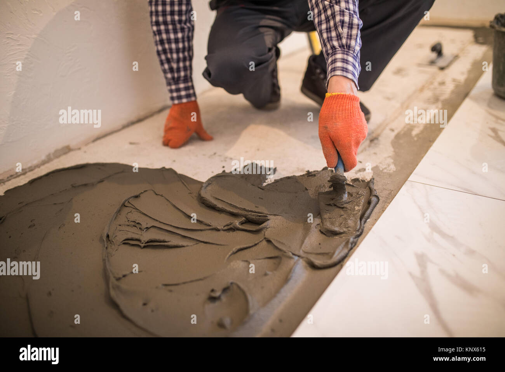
the work boot at column 319, row 85 distance from viewpoint: 121.7 centimeters
